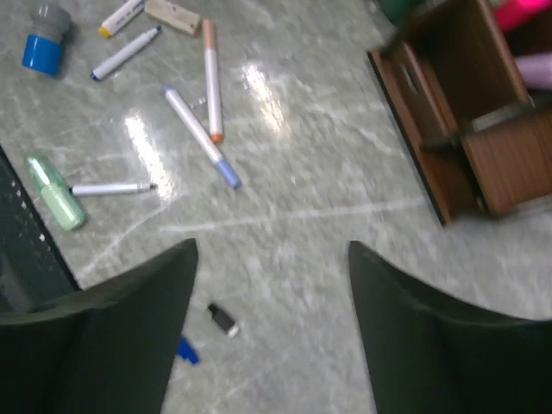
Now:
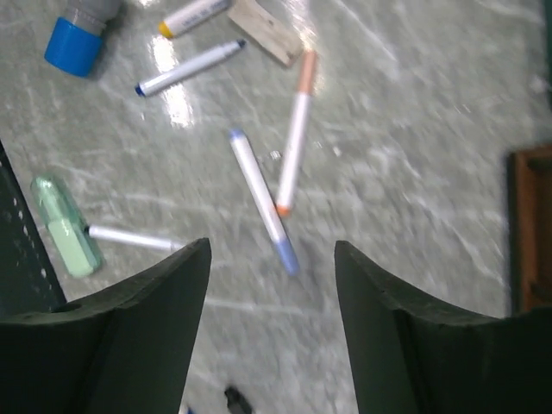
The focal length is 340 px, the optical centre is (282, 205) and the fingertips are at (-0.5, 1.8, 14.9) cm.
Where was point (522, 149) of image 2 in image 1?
[377, 49]
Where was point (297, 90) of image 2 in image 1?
[204, 48]
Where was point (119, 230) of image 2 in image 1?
[96, 185]
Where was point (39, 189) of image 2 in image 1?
[29, 165]
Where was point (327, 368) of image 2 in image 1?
[288, 266]
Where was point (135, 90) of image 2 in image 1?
[91, 78]
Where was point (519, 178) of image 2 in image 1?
[379, 68]
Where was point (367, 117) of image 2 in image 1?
[260, 57]
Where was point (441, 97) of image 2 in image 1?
[308, 31]
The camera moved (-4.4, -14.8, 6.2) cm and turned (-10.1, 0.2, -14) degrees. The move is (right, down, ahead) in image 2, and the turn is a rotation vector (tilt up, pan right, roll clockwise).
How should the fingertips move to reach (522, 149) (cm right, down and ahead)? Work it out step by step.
In image 1: (377, 49)
Lens distortion: small
Without the rotation = (377, 49) rotated by (10.1, -0.2, 14) degrees = (431, 2)
Shift in y = 2 − 149 = -147 px
Pixels from centre = 2 − 205 = -203 px
Depth = (focal length × move down − pixels from centre × move ahead) / shift = (340 × (-14.8) − (-203) × 6.2) / (-147) = (-5032 − (-1258.6)) / (-147) = -3773.4 / (-147) = 25.7 cm
Right of the camera ≈ 18.4 cm
Down from the camera ≈ -4.2 cm
From the fingertips = (right, down, depth) − fingertips = (18.4, -4.2, 25.7) − (-0.5, 1.8, 14.9) = (18.9, -6.0, 10.8) cm
Is that point where the fingertips would close? no
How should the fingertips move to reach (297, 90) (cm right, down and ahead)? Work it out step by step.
In image 1: (204, 48)
Lens distortion: small
Without the rotation = (204, 48) rotated by (10.1, -0.2, 14) degrees = (247, -48)
Shift in y = -48 − 90 = -138 px
Pixels from centre = -48 − 205 = -253 px
Depth = (focal length × move down − pixels from centre × move ahead) / shift = (340 × (-14.8) − (-253) × 6.2) / (-138) = (-5032 − (-1568.6)) / (-138) = -3463.4 / (-138) = 25.1 cm
Right of the camera = (x − centre x) × depth / focal length = (297 − 282) × 25.1 / 340 = 1.1 cm
Down from the camera = (y − centre y) × depth / focal length = (90 − 205) × 25.1 / 340 = -8.5 cm
From the fingertips = (right, down, depth) − fingertips = (1.1, -8.5, 25.1) − (-0.5, 1.8, 14.9) = (1.6, -10.3, 10.2) cm
Is that point where the fingertips would close? no
